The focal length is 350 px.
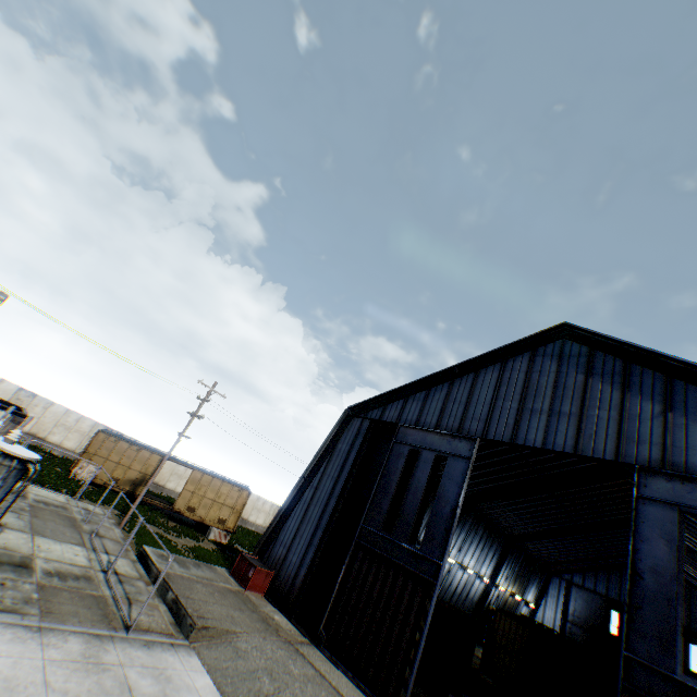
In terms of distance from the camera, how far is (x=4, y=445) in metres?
10.9

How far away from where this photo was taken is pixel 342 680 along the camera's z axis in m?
13.0

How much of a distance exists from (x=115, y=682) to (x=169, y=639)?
3.09 metres

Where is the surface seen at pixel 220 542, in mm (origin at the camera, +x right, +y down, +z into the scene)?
(-10207, 15505, 27797)

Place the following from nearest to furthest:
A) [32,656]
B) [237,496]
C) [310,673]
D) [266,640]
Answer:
[32,656], [310,673], [266,640], [237,496]

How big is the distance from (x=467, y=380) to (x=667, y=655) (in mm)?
11512

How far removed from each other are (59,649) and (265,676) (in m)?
5.87

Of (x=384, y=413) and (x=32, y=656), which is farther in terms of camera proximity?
(x=384, y=413)

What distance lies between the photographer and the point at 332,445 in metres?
21.7

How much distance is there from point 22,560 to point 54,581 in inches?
55.4

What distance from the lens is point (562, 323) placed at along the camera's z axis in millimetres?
16719

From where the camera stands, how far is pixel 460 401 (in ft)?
59.4

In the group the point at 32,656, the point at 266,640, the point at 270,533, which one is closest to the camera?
the point at 32,656

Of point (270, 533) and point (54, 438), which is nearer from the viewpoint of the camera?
point (270, 533)

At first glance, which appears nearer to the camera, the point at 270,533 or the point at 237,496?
the point at 270,533

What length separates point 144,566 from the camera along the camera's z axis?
15578mm

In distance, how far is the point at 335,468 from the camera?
20.6 m

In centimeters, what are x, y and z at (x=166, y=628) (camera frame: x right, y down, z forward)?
(-610, 937, 1165)

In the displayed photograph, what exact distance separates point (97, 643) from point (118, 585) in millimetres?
4127

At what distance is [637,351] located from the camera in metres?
14.2

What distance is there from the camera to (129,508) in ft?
77.0

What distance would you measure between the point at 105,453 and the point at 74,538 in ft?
44.3

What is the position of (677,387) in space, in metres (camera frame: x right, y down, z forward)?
(12.07, 1.42, 12.77)
